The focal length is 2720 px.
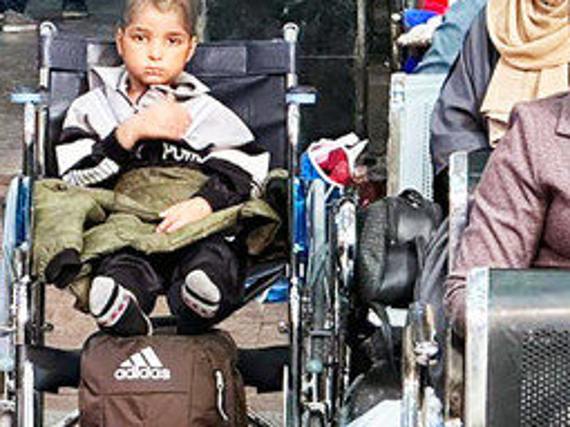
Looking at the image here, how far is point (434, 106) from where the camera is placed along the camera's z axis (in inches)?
239

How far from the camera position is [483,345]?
12.2 feet

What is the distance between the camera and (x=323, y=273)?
600cm

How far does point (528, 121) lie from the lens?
470cm

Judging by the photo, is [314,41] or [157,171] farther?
[314,41]

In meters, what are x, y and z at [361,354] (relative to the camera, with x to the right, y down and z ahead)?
(0.18, 0.33, 6.32)

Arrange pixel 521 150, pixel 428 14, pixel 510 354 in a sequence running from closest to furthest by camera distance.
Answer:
pixel 510 354 → pixel 521 150 → pixel 428 14

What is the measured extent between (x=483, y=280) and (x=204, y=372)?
1.97 m

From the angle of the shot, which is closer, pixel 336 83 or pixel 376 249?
pixel 376 249

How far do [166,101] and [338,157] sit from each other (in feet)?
1.98

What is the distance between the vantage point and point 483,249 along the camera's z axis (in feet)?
15.2

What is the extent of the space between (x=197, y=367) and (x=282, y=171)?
87 cm

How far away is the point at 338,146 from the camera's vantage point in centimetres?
674

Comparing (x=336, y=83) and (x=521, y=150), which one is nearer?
(x=521, y=150)

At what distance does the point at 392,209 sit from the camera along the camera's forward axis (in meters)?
5.48

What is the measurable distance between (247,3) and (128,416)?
164 inches

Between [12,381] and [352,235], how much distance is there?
31.7 inches

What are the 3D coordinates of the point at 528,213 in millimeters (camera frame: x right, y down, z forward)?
(416, 0, 4660)

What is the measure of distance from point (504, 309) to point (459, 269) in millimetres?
899

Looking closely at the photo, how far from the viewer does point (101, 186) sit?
20.5 ft

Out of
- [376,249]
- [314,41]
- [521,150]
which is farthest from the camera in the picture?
[314,41]

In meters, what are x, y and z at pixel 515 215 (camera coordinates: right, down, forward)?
(0.39, 0.00, 4.66)

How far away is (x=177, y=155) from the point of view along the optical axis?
6288mm
